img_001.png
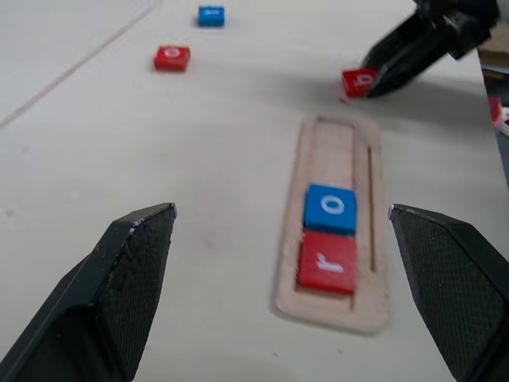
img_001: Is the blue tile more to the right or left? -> right
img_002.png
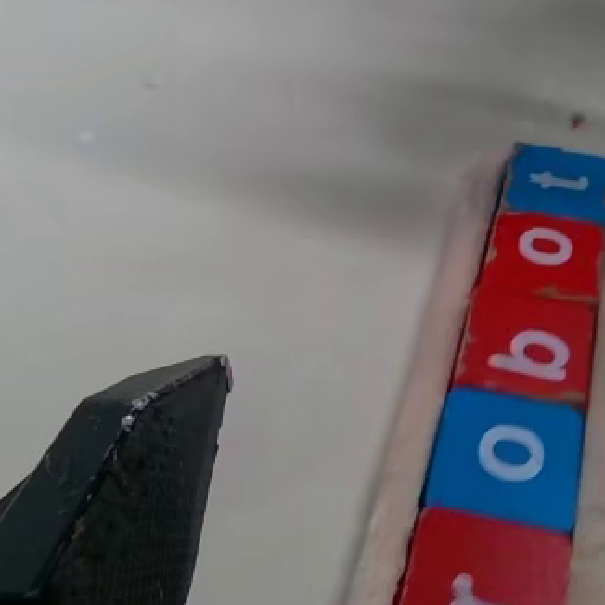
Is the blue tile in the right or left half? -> right
